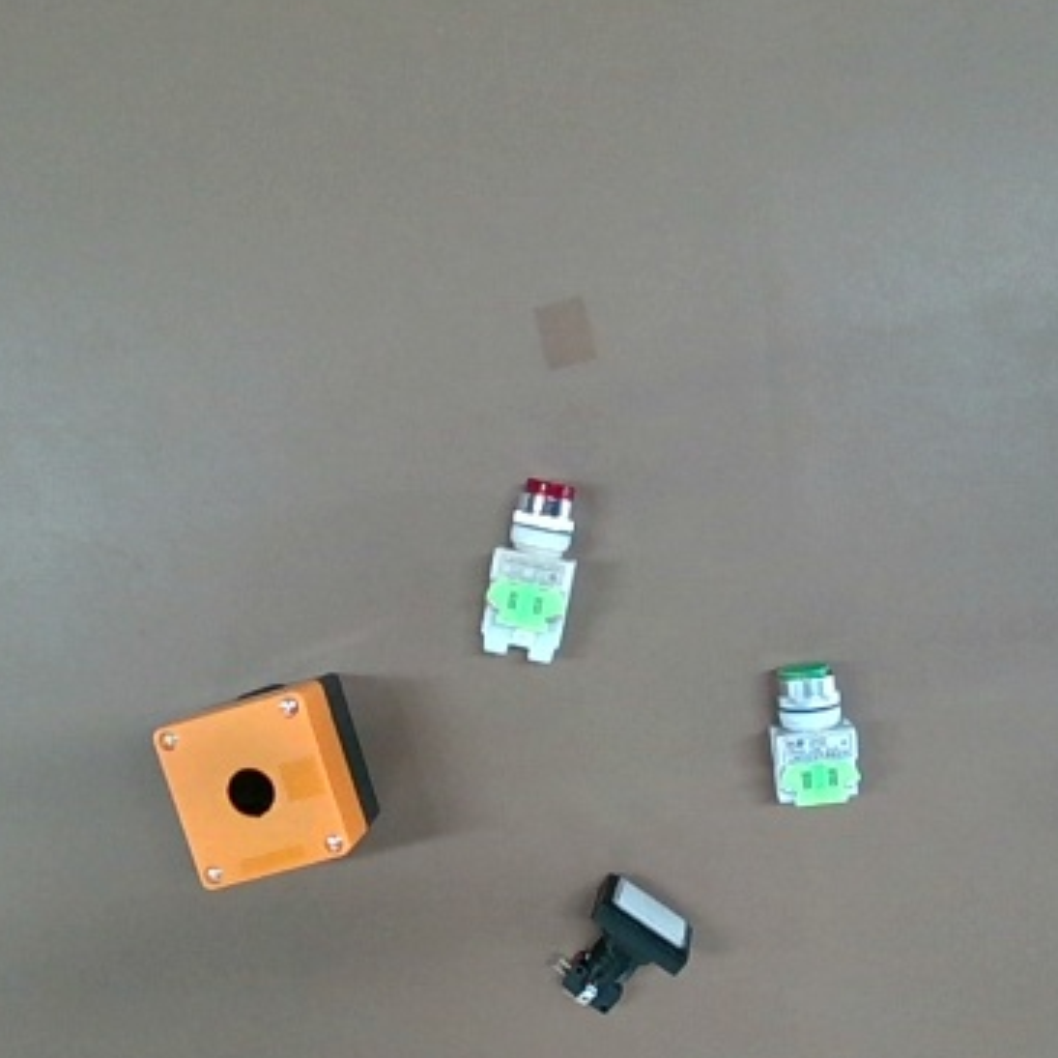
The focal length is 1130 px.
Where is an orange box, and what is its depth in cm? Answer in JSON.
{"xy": [268, 775], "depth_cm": 50.8}
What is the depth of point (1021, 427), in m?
0.517
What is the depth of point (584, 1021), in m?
0.571
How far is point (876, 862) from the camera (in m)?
0.551
